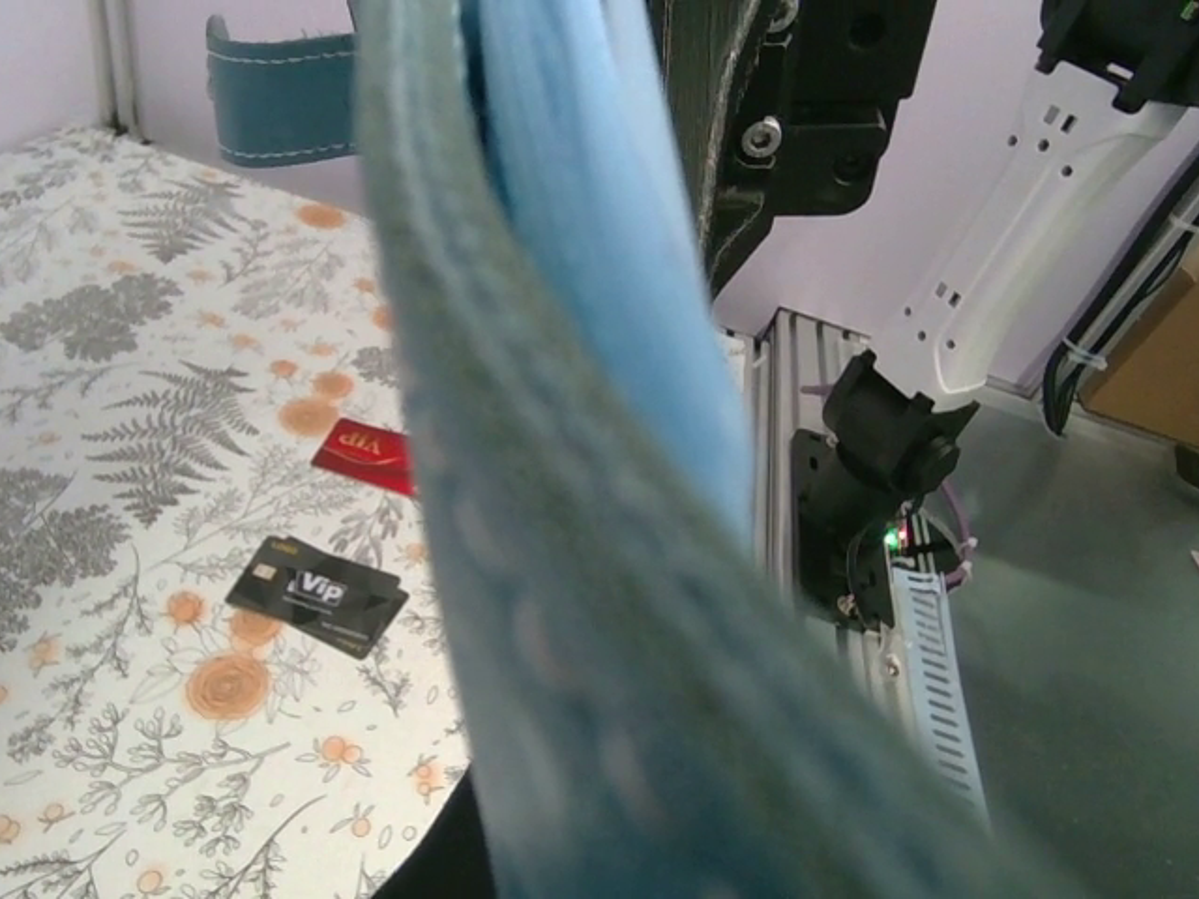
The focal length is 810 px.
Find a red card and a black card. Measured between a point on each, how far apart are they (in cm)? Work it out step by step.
Red card: at (360, 454), depth ≈ 56.2 cm
Black card: at (317, 590), depth ≈ 47.2 cm
Difference across the image ≈ 7.9 cm
Depth difference = 56.2 - 47.2 = 9.0 cm
Total distance = √(difference across the image² + depth difference²) = √(7.9² + 9.0²) = 12.0 cm
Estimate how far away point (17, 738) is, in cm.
37.4
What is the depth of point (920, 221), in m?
0.785
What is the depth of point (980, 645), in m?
0.573
